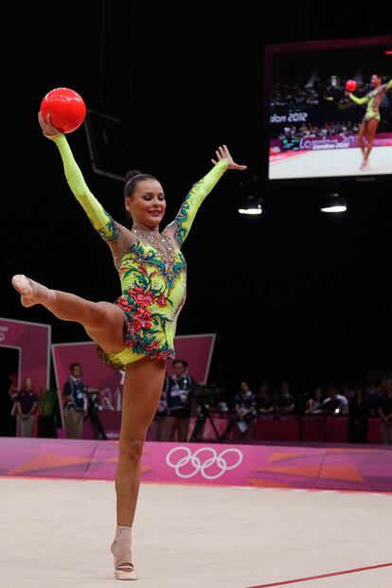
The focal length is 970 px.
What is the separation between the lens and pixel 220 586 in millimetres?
3826

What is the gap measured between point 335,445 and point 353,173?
5478 millimetres

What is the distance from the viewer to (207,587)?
379cm

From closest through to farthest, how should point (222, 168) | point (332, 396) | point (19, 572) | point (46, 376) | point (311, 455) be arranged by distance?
point (19, 572)
point (222, 168)
point (311, 455)
point (332, 396)
point (46, 376)

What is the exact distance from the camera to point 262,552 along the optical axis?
493 cm

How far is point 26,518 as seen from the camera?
21.2 feet

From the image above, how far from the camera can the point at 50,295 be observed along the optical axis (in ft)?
12.4

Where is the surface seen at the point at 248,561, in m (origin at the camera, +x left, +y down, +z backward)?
(-0.25, 1.27, -4.60)

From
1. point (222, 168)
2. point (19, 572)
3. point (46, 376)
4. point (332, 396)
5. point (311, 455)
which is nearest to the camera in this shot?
point (19, 572)

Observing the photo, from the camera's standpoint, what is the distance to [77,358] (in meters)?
21.4

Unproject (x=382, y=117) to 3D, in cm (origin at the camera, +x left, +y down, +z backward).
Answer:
(-236, -224, -1230)

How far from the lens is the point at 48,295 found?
149 inches

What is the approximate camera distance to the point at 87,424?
1959 cm

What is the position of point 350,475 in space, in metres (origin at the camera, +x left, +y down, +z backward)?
(-1.59, 1.87, -9.95)

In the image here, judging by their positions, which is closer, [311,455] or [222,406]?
[311,455]

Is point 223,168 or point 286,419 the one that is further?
point 286,419

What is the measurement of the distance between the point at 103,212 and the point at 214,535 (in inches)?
89.6

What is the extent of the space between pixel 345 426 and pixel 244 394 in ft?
6.29

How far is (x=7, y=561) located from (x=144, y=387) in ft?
3.45

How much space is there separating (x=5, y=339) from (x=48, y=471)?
359 inches

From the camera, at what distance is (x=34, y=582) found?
3.89m

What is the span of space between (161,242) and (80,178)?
1.70 ft

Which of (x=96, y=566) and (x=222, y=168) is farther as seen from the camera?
(x=222, y=168)
